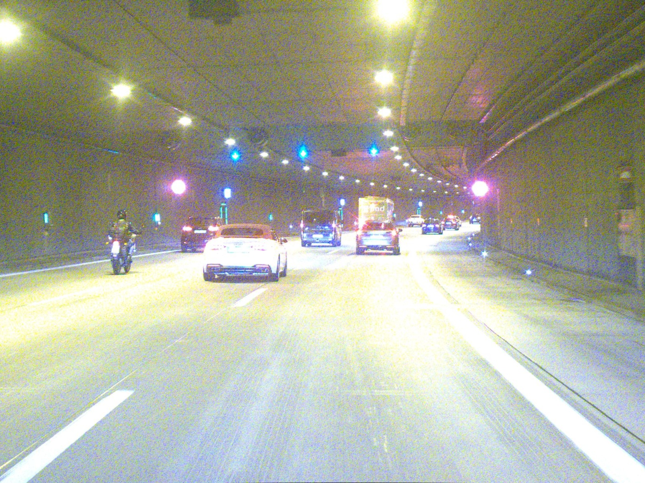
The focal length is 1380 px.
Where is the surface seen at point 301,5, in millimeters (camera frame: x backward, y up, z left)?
(-23197, 3945, 353)

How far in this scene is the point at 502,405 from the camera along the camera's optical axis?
11456mm

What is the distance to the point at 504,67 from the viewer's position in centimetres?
3379

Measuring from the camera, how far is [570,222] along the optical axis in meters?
37.1

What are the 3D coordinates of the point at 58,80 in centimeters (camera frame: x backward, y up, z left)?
(-3372, 390, 643)

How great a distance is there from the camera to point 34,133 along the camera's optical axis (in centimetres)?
4409

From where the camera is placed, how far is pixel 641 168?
85.7 ft

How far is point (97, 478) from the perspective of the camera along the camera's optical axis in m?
8.12

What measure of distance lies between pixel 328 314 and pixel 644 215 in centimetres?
755

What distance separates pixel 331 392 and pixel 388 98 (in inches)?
1204

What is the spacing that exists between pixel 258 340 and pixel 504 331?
376cm

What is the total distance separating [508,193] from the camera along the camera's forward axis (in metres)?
60.2

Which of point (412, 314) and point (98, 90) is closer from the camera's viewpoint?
point (412, 314)

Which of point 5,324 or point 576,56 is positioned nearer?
point 5,324

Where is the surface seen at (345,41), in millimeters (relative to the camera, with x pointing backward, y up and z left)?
(-27627, 3991, -463)

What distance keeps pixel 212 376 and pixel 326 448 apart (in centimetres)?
421

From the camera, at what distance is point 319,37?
27.2 meters

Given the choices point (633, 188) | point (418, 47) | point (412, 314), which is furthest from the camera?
point (418, 47)

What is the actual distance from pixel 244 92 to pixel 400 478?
102 ft

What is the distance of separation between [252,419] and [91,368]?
3754 mm

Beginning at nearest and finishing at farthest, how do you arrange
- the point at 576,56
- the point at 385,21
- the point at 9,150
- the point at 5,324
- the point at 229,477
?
the point at 229,477
the point at 5,324
the point at 385,21
the point at 576,56
the point at 9,150

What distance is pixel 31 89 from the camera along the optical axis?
3570cm

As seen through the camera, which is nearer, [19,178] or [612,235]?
[612,235]
